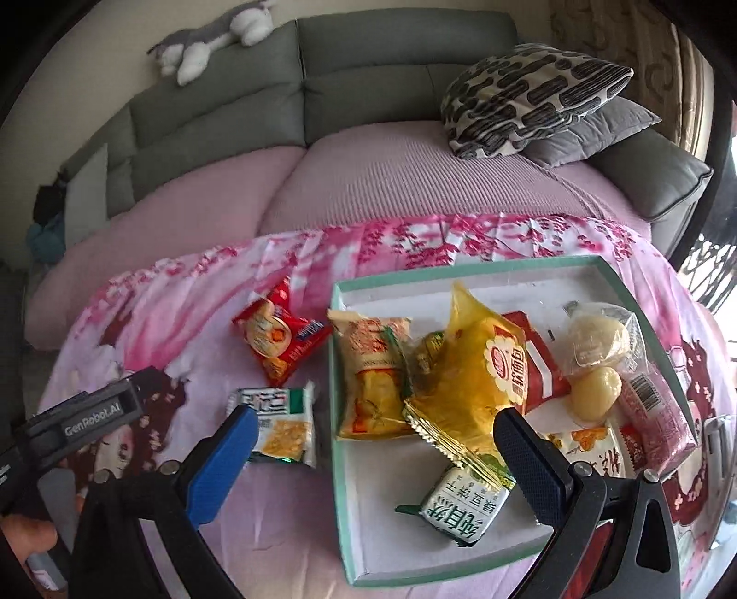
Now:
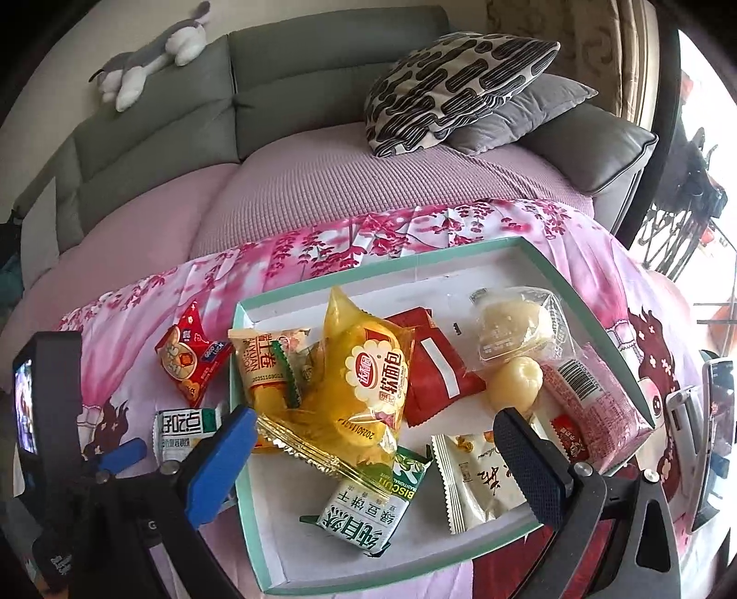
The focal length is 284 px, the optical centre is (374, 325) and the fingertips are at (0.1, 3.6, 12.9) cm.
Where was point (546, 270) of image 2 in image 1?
[620, 290]
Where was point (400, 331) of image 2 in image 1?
[519, 330]
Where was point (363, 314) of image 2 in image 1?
[485, 309]
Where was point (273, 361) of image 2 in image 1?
[385, 347]
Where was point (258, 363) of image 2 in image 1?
[369, 347]
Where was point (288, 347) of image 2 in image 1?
[398, 334]
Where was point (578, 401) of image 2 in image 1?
[645, 412]
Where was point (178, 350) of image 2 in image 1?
[271, 325]
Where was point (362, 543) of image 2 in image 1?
[462, 532]
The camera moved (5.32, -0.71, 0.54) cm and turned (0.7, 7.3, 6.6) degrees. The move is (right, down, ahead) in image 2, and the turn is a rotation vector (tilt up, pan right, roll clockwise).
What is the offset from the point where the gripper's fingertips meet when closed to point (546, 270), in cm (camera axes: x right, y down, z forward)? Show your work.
Match in image 1: (620, 290)
Lens distortion: too large to triangulate
Estimated depth ~ 23.8 cm
Right of the camera ~ 17.0 cm
Down from the camera ~ -5.4 cm
Offset = (right, down, depth) - fingertips = (17.0, -5.4, 23.8) - (0.1, 3.6, 12.9) = (16.9, -9.0, 10.9) cm
Would closing now pinch that exact spot? no
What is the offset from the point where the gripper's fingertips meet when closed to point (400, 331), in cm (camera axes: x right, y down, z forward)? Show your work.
Match in image 1: (519, 330)
Lens distortion: too large to triangulate
Estimated depth ~ 16.0 cm
Right of the camera = (x - centre x) * depth / focal length = (400 - 374) * 16.0 / 284 = 1.5 cm
Down from the camera = (y - centre y) * depth / focal length = (331 - 325) * 16.0 / 284 = 0.3 cm
Offset = (right, down, depth) - fingertips = (1.5, 0.3, 16.0) - (0.1, 3.6, 12.9) = (1.4, -3.3, 3.1) cm
Would closing now pinch that exact spot? no
